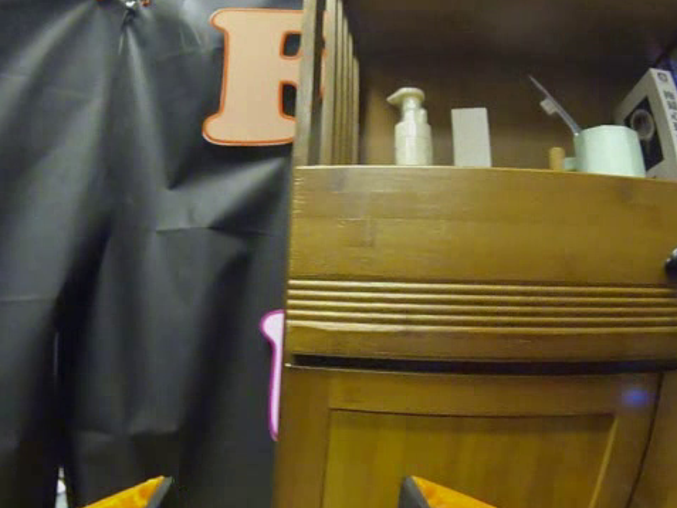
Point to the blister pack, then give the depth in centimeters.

This photo doesn't show any blister pack.

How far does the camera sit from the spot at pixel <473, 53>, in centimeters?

About 69 cm from the camera.

